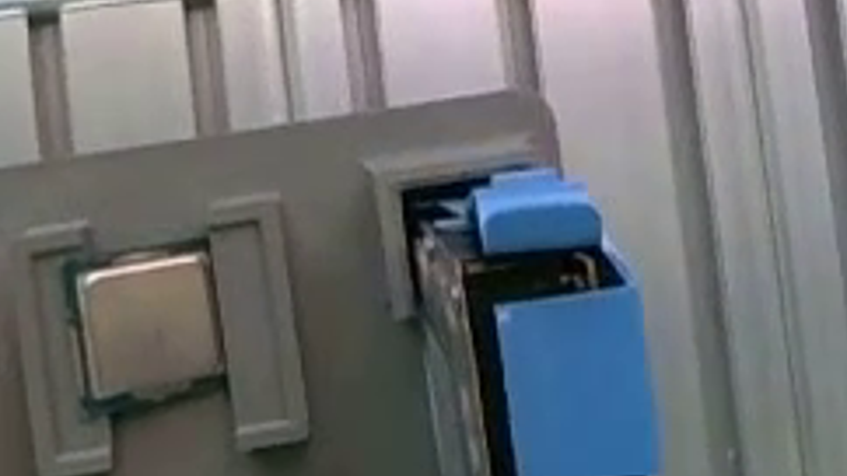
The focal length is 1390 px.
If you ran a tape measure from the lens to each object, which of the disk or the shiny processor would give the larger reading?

the shiny processor

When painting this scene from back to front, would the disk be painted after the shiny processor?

yes

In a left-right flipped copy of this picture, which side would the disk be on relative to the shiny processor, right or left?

left

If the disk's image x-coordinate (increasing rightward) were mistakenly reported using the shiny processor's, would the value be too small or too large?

too small

